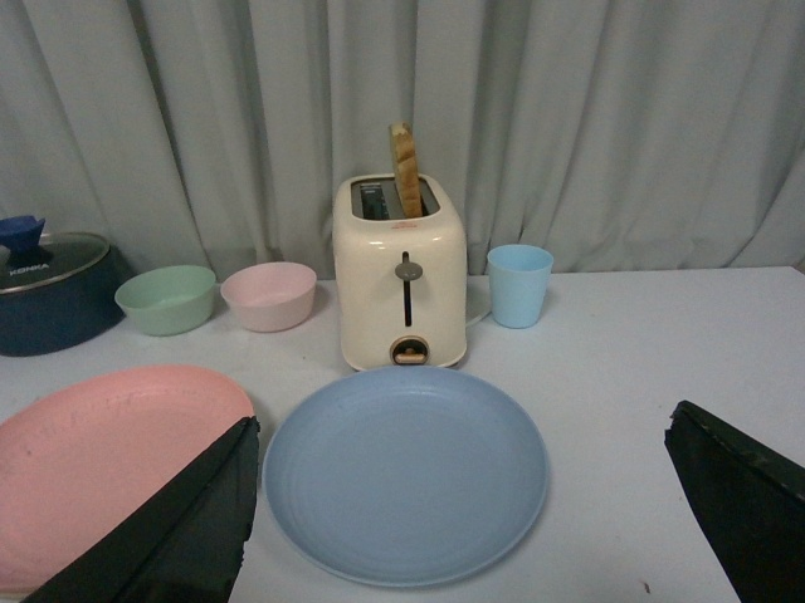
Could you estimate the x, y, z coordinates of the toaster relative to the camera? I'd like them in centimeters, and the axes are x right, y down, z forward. [-0.2, -3.6, 44.1]
